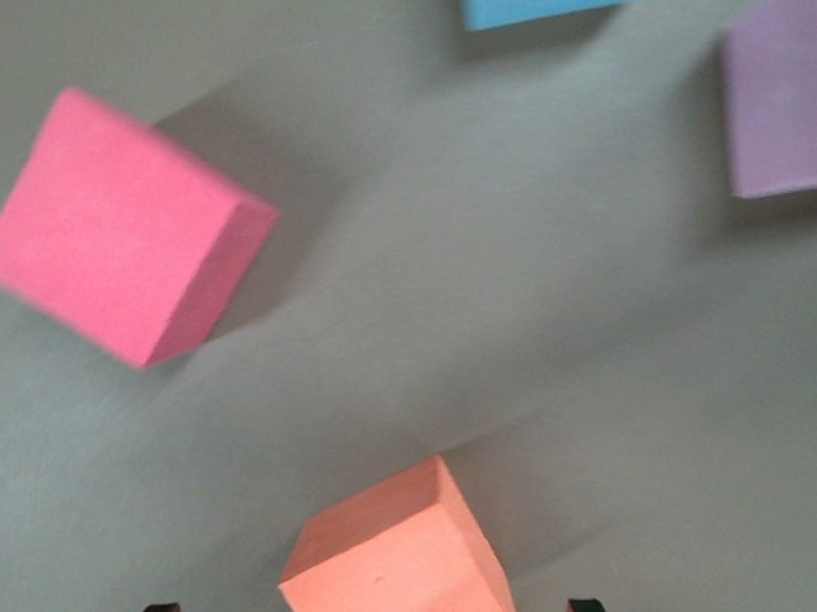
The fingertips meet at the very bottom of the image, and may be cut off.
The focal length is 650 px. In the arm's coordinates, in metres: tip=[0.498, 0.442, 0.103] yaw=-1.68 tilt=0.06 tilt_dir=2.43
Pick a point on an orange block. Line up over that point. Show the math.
Orange block: at (393, 582)
Spot straight below the gripper: (387, 537)
Error right in the picture: about 0.001 m
Error up in the picture: about -0.016 m
Picture right, in the arm's axes = (cos(yaw), sin(yaw)) = (cos(-1.68), sin(-1.68)) = (-0.109, -0.994)
Picture up, in the arm's axes = (-sin(yaw), cos(yaw)) = (0.994, -0.109)
Move = error right * picture right + error up * picture up = 0.001 * (-0.109, -0.994) + (-0.016) * (0.994, -0.109) = (-0.016, 0.001) m
Goal = tip + move = (0.498, 0.442) + (-0.016, 0.001) = (0.482, 0.443) m
Length of the move = sqrt((-0.016)^2 + 0.001^2) = 0.016 m
Lined up to begin with (within 0.02 m)? 0.016 < 0.02, so yes
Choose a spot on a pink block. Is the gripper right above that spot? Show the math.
Pink block: at (121, 237)
Spot straight below the gripper: (387, 537)
Error right in the picture: about -0.078 m
Error up in the picture: about 0.095 m
Picture right, in the arm's axes = (cos(yaw), sin(yaw)) = (cos(-1.68), sin(-1.68)) = (-0.109, -0.994)
Picture up, in the arm's axes = (-sin(yaw), cos(yaw)) = (0.994, -0.109)
Move = error right * picture right + error up * picture up = -0.078 * (-0.109, -0.994) + 0.095 * (0.994, -0.109) = (0.103, 0.067) m
Goal = tip + move = (0.498, 0.442) + (0.103, 0.067) = (0.601, 0.509) m
Length of the move = sqrt(0.103^2 + 0.067^2) = 0.123 m
Lined up (within 0.02 m)? 0.123 >= 0.02, so no
